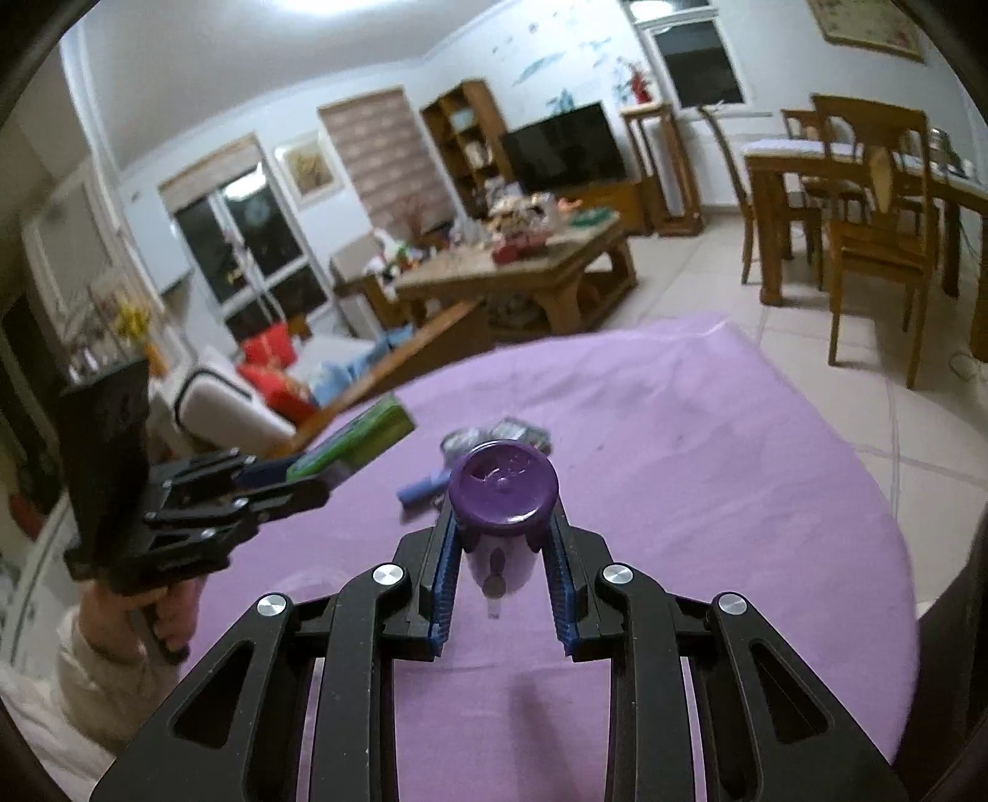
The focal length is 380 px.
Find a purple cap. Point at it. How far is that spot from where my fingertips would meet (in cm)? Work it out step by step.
Where the fingertips would meet: pixel (500, 519), depth ~ 12.9 cm
Purple cap: pixel (506, 485), depth ~ 9.3 cm
Ahead = object depth - fingertip depth = 9.3 - 12.9 = -3.6 cm
Right of the fingertips ~ 0.1 cm
Down from the fingertips ~ -1.9 cm
Straight-line distance = sqrt(ahead**2 + right**2 + down**2) = sqrt((-3.6)**2 + 0.1**2 + (-1.9)**2) = 4.1 cm
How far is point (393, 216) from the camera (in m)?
3.43
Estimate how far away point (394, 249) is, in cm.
316.3
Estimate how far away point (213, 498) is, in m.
0.20
